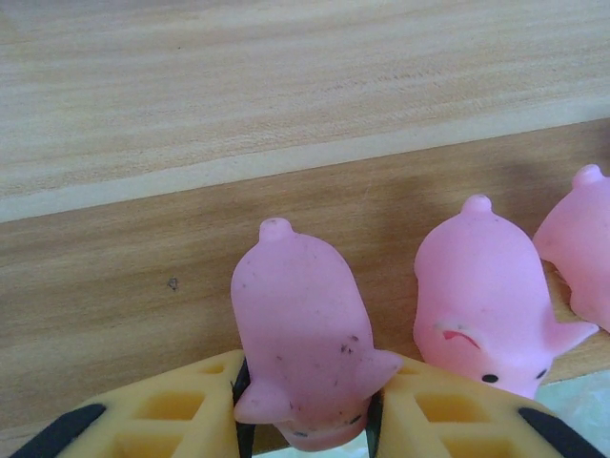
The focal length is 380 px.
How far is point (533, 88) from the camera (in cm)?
14.0
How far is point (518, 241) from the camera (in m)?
0.09
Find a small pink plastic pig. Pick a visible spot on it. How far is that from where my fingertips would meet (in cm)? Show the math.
Where the fingertips would meet: at (309, 346), depth ≈ 9.5 cm
Small pink plastic pig: at (316, 367), depth ≈ 7.5 cm
Ahead = object depth - fingertip depth = 7.5 - 9.5 = -2.0 cm
Right of the fingertips ≈ 0.1 cm
Down from the fingertips ≈ -0.2 cm
Distance = √(ahead² + right² + down²) = √((-2.0)² + 0.1² + (-0.2)²) = 2.0 cm
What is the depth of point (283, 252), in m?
0.08
